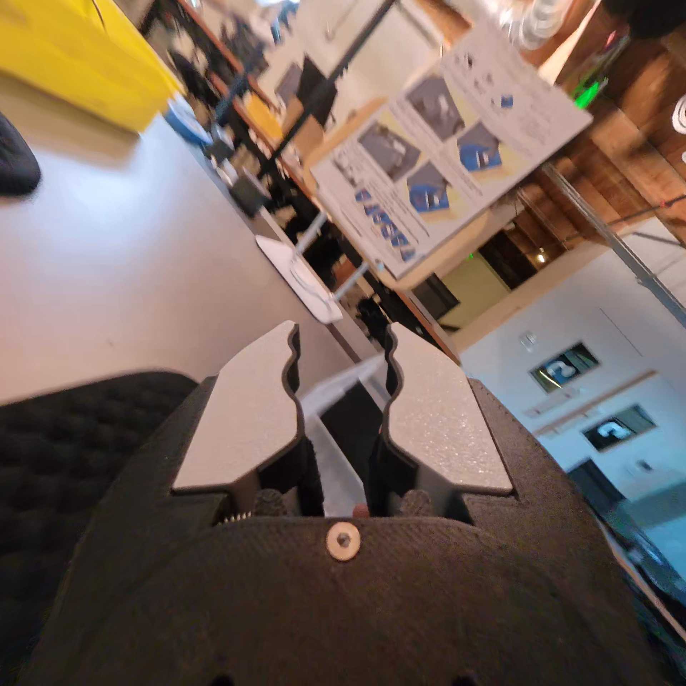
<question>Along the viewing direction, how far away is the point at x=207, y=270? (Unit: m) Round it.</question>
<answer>Roughly 0.39 metres from the viewpoint.</answer>
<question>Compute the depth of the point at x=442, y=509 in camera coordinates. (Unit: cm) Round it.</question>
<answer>The camera is 7 centimetres from the point at x=442, y=509.</answer>
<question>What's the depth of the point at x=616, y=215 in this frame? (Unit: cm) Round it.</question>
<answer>That's 410 centimetres.</answer>
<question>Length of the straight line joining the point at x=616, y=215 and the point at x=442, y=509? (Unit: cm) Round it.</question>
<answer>Roughly 589 centimetres.</answer>
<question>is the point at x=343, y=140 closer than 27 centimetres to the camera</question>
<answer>No.</answer>
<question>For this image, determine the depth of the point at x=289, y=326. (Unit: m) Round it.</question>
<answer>The point at x=289, y=326 sits about 0.12 metres away.</answer>
